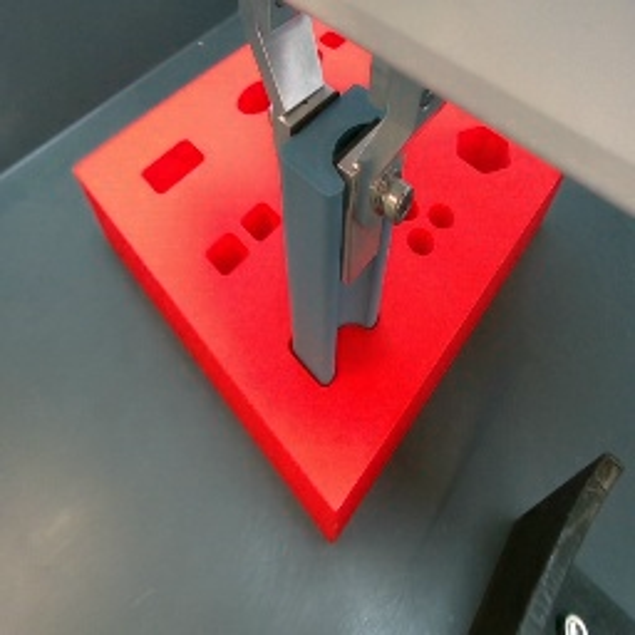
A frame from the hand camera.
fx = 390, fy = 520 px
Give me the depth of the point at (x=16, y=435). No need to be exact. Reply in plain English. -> 221 millimetres from the camera.
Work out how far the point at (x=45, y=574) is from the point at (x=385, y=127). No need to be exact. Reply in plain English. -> roughly 219 millimetres
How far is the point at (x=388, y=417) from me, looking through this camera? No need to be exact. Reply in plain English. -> Approximately 169 millimetres.
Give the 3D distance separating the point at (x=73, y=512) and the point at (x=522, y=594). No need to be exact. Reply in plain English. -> Around 211 millimetres.
